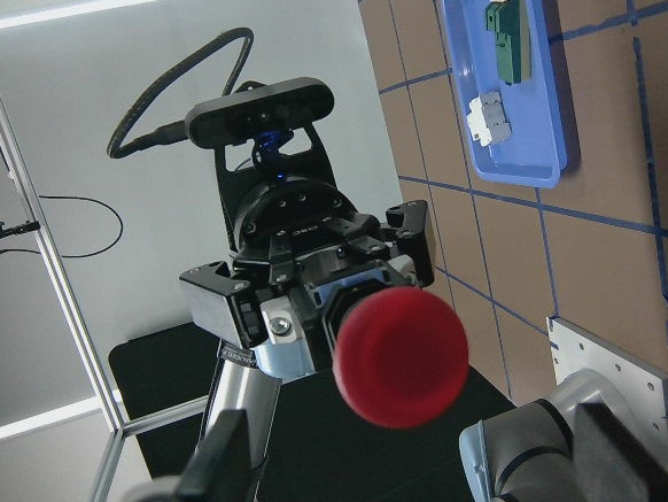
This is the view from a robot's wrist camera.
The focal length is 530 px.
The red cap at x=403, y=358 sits 2.9 centimetres from the gripper's fingertips.
